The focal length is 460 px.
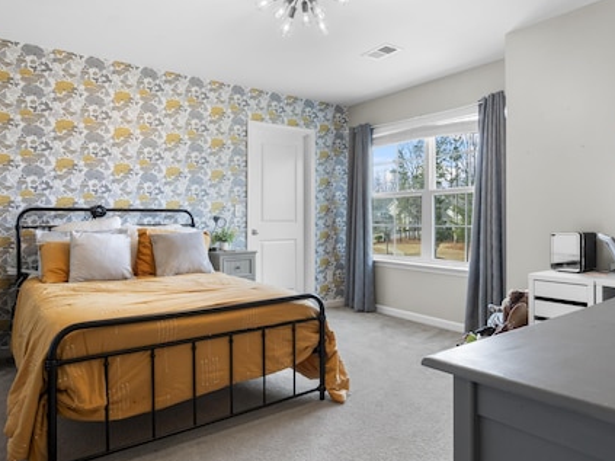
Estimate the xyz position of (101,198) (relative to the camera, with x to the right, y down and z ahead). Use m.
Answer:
(-1.83, -0.28, 4.03)

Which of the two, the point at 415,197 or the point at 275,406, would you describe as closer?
the point at 275,406

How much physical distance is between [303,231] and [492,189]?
7.48 ft

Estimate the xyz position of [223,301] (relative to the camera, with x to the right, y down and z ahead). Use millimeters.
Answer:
(-467, 395, 2515)

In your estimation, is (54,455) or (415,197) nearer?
(54,455)

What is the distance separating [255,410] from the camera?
254 centimetres

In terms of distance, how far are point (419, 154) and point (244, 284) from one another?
9.07 feet

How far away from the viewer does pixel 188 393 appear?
225cm

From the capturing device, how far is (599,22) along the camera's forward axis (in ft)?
9.94

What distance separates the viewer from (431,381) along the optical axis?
3.06 metres

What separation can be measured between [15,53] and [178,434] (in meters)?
3.31

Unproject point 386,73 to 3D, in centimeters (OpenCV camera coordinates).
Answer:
(76, -151, 441)

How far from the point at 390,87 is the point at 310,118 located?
3.34ft

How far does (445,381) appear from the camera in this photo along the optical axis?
3049mm

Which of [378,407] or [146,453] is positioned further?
[378,407]

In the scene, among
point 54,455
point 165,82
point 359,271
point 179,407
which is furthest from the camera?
point 359,271

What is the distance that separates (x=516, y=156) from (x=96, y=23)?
330cm

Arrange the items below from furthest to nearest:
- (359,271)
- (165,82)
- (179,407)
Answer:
1. (359,271)
2. (165,82)
3. (179,407)

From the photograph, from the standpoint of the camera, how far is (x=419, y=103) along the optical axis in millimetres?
4796

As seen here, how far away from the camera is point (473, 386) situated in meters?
0.73

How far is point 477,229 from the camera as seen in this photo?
13.5ft

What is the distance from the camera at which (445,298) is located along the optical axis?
4.57 meters

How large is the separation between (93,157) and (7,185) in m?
0.69
